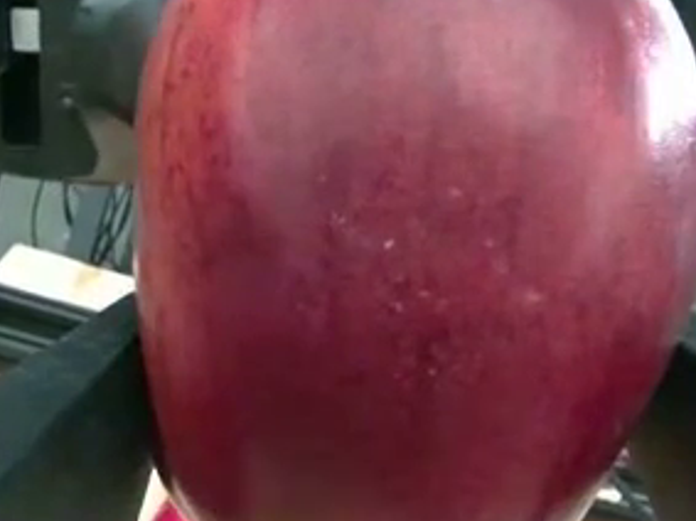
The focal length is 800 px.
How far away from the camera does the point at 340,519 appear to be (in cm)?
8.1

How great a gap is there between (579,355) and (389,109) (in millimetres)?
28

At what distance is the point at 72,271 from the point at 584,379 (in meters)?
0.603

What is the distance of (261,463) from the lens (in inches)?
3.07

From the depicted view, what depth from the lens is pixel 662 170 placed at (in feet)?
0.236

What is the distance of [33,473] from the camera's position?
67 mm

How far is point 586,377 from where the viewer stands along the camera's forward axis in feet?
0.244

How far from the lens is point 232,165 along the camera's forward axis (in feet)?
0.225

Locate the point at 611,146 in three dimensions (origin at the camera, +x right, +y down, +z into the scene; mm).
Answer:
(23, -10, 70)

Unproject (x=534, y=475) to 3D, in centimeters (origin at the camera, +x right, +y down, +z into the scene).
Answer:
(1.8, 2.0, 7.8)

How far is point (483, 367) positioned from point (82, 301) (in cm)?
55.4

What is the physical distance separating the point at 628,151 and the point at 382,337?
0.027m

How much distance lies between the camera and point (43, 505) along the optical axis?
0.226ft

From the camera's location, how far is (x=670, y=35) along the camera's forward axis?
7.5 cm

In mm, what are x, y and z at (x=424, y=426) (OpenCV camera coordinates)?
(7, 15, 75)

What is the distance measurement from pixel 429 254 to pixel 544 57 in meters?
0.020

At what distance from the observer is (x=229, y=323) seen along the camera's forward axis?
0.238 feet

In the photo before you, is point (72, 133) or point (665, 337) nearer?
point (665, 337)

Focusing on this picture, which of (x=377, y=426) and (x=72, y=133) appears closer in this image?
(x=377, y=426)

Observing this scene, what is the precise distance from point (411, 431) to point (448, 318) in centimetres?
1.2
